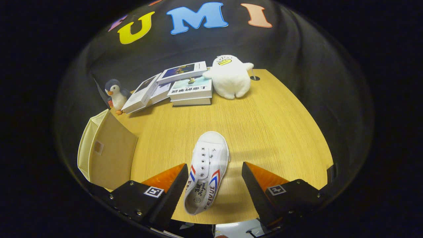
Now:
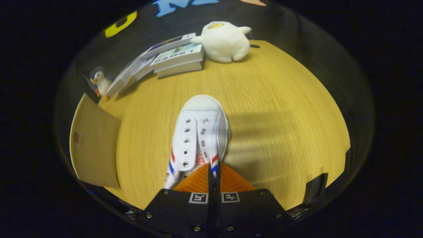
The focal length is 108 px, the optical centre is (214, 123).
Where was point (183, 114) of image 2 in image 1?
[199, 143]
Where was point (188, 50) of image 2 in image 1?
[201, 85]
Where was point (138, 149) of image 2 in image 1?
[156, 164]
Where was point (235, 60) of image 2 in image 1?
[237, 97]
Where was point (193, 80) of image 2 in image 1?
[204, 113]
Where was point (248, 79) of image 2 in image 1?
[246, 116]
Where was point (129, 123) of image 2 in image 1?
[146, 141]
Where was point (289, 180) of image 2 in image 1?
hidden
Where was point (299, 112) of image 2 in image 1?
[282, 142]
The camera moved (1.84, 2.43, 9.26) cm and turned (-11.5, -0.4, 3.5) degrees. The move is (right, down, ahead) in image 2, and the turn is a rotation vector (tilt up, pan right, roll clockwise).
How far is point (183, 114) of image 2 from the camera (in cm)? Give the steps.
Same point in image 1: (199, 143)
Lens distortion: small
Corrected for the turn = (199, 143) rotated by (11.5, 0.4, -3.5) degrees = (201, 122)
Disparity in x = 201 - 183 = 18 px
Pixels from centre = 201 - 214 = -13 px
Depth = (focal length * move right - pixels from centre * move ahead) / disparity = (108 * 1.84 - (-13) * 9.26) / 18 = (198.72 - (-120.38)) / 18 = 319.1 / 18 = 17.7 cm
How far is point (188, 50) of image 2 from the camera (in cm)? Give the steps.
Same point in image 1: (201, 85)
Lens distortion: too large to triangulate
Depth ~ 24.9 cm
